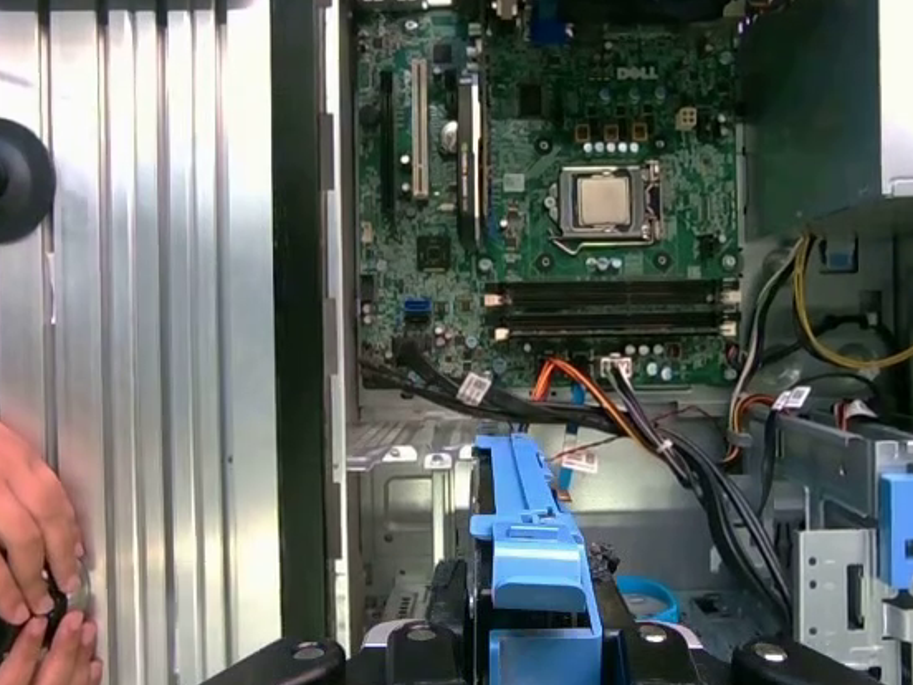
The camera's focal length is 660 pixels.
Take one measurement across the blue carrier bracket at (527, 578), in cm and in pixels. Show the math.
True size ≈ 2.0 cm
Edges: (492, 582), (589, 573)
Size in the image = √((589 - 492)² + (582 - 573)²) = 97 px
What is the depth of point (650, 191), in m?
0.42
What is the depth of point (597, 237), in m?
0.42
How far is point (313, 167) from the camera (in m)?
0.26
